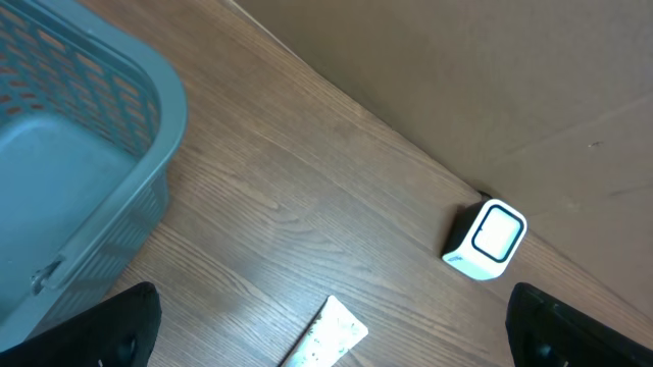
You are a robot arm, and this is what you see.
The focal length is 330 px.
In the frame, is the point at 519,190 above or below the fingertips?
above

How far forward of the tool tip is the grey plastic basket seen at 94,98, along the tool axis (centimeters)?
28.6 cm

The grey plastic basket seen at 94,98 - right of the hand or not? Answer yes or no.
no

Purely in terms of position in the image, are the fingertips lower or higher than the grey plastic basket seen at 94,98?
lower

